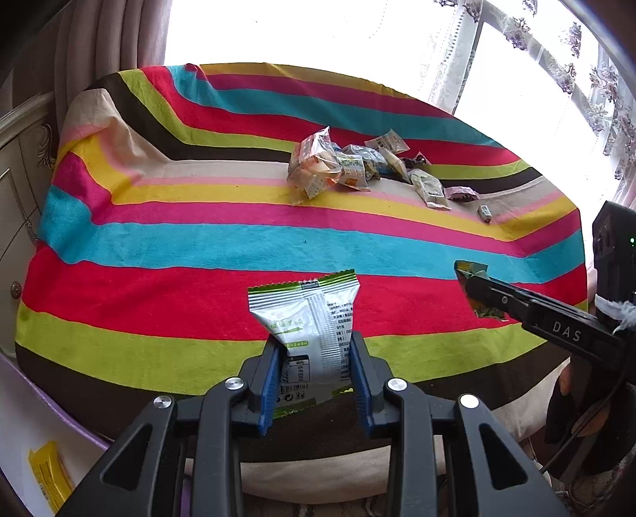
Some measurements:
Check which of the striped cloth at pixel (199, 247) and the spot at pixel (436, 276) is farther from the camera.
The spot at pixel (436, 276), by depth.

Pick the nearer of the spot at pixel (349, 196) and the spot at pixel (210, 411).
The spot at pixel (210, 411), it seems.

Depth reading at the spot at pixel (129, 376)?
The camera is 126 millimetres from the spot at pixel (129, 376).

